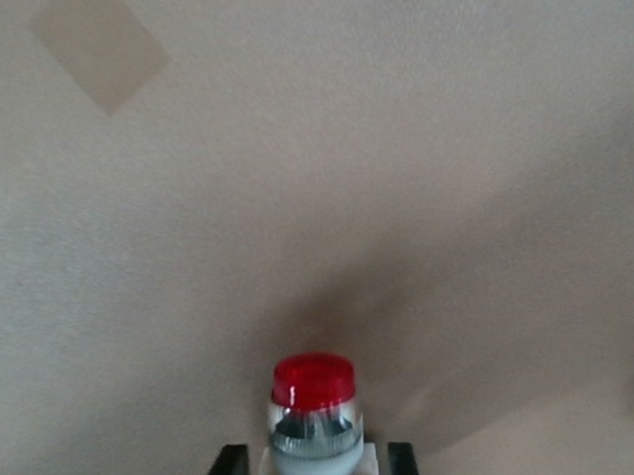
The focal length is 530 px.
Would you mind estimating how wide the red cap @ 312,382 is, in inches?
0.9 in

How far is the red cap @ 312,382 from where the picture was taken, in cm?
14.5 cm

